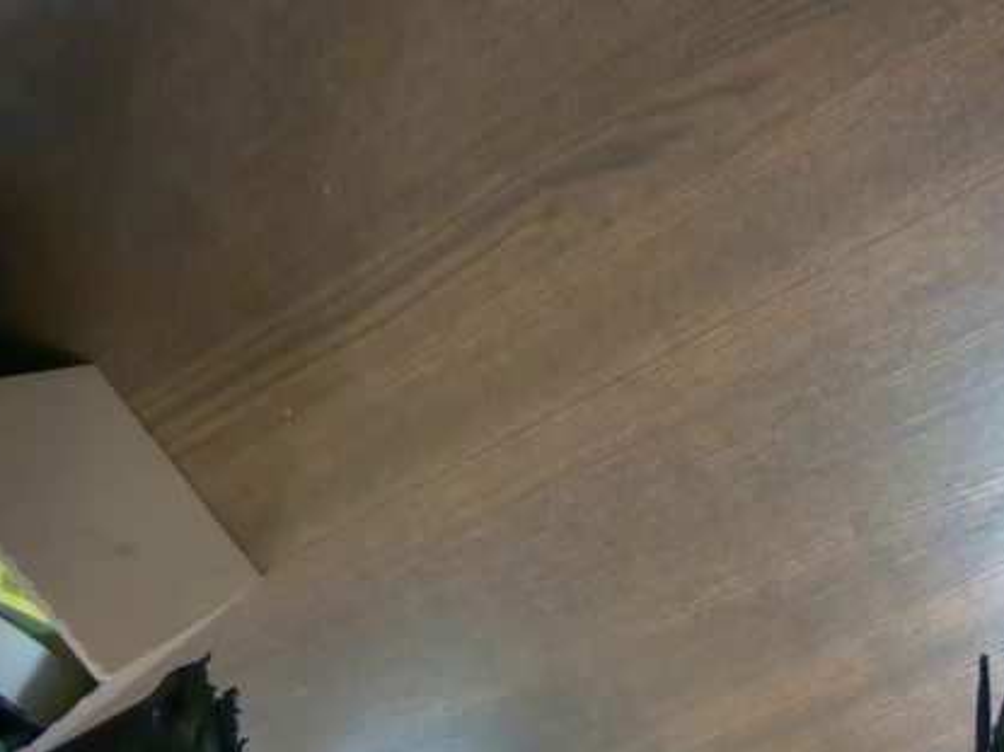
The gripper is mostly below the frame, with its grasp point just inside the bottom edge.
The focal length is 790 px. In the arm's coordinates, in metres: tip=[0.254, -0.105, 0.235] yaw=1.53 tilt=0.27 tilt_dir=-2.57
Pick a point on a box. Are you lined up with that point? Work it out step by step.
Box: at (32, 448)
Going straight down, the gripper lands at: (707, 398)
Gap right in the picture ≈ -0.276 m
Gap up in the picture ≈ -0.019 m
Picture right, in the arm's axes = (cos(yaw), sin(yaw)) = (cos(1.53), sin(1.53)) = (0.041, 0.999)
Picture up, in the arm's axes = (-sin(yaw), cos(yaw)) = (-0.999, 0.041)
Move = gap right × picture right + gap up × picture up = -0.276 × (0.041, 0.999) + (-0.019) × (-0.999, 0.041) = (0.008, -0.277) m
Goal = tip + move = (0.254, -0.105) + (0.008, -0.277) = (0.262, -0.382) m
Length of the move = √(0.008² + (-0.277)²) = 0.277 m
Lined up (within 0.02 m)? 0.277 ≥ 0.02, so no
